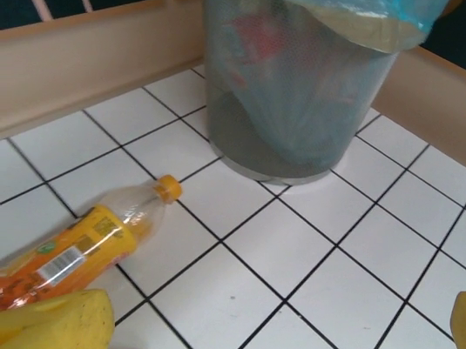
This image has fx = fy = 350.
The image puts the orange-labelled bottle seen at (83, 250) at a depth of 30.8 cm.
Relative to my fingers, the orange-labelled bottle seen at (83, 250) is on my left.
